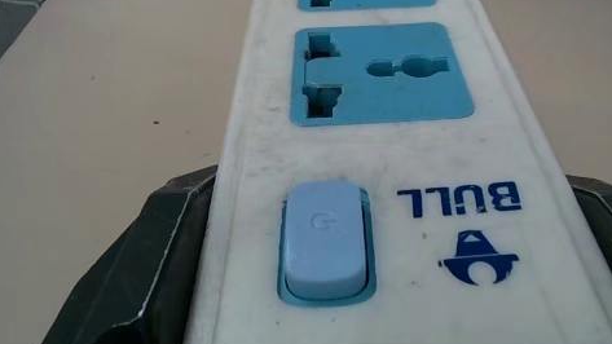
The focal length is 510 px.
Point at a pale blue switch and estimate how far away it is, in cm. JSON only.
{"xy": [324, 242], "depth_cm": 6.5}
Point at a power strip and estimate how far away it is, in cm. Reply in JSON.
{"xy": [401, 252], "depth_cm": 6.8}
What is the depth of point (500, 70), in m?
0.096
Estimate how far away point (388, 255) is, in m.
0.068
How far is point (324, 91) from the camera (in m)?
0.093
